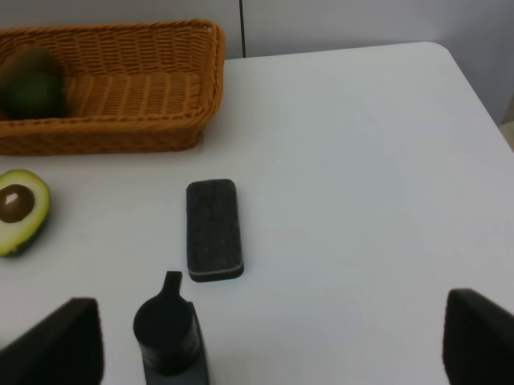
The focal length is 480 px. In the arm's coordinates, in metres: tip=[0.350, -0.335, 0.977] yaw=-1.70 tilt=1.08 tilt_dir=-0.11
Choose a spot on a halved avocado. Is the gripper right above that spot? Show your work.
Halved avocado: pixel (24, 192)
Spot straight below the gripper: below the image
Error right in the image ≈ -0.222 m
Error up in the image ≈ 0.235 m
Image right, in the arm's axes = (cos(yaw), sin(yaw)) = (cos(-1.70), sin(-1.70)) = (-0.129, -0.992)
Image up, in the arm's axes = (-sin(yaw), cos(yaw)) = (0.992, -0.129)
Move = error right × image right + error up × image up = -0.222 × (-0.129, -0.992) + 0.235 × (0.992, -0.129) = (0.262, 0.190) m
New position = tip + move = (0.350, -0.335) + (0.262, 0.190) = (0.612, -0.145) m
Length of the move = √(0.262² + 0.190²) = 0.324 m
Lined up (within 0.02 m)? 0.324 ≥ 0.02, so no
